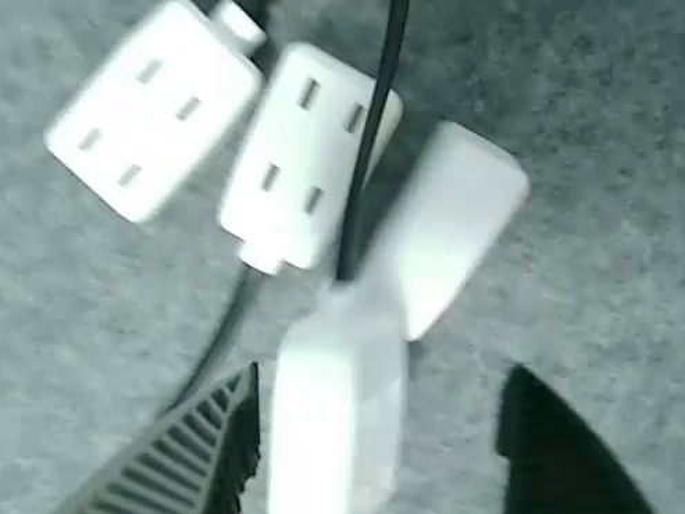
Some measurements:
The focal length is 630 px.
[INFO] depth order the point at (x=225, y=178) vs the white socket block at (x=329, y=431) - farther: The point at (x=225, y=178).
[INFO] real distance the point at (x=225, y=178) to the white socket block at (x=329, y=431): 8cm.
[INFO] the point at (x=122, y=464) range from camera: 9cm.
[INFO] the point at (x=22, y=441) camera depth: 21cm.
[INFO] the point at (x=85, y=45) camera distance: 16cm.
